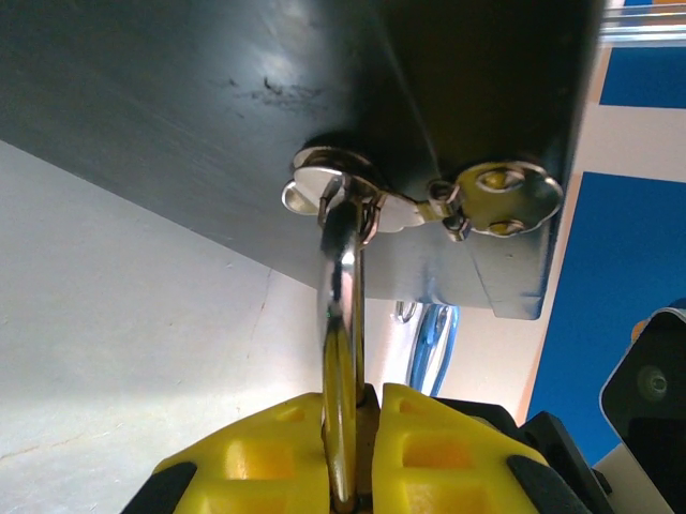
(1) distance from camera to the shackle located at [341, 278]? Tell me briefly.
Solution: Estimated at 6.0 centimeters.
(2) Checking: how far is the surface at [622, 101] from my camera right now? Tell me briefly.
Solution: 64.7 centimeters, roughly.
(3) What distance is the surface at [523, 335] from the camera at? Tell me briefly.
Solution: Depth: 63.1 centimeters.
(4) I need to know which of the surface at [245, 275] and the surface at [612, 171] is farther from the camera. Tell me briefly.
Solution: Farther: the surface at [612, 171]
(5) Can you tell how far the surface at [637, 26] is from the camera? Answer in a sentence.
Solution: The camera is 63.6 centimeters from the surface at [637, 26].
(6) Not the pixel distance, the real one: how far is the shackle located at [341, 278] from the surface at [245, 275]? Tell me briefly.
Solution: Roughly 12.4 centimeters in a straight line.
(7) How far from the camera would you say the surface at [590, 431] is? Answer in a sentence.
Solution: The camera is 57.5 centimeters from the surface at [590, 431].
